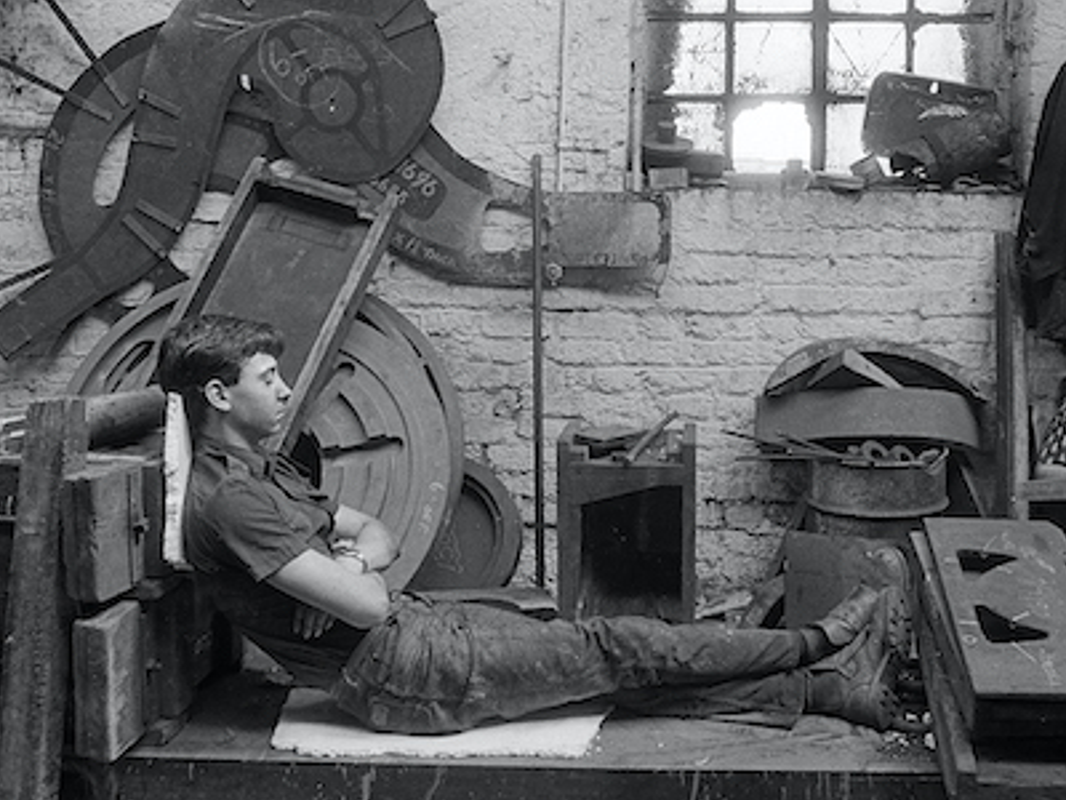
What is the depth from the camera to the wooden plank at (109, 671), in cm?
291.4
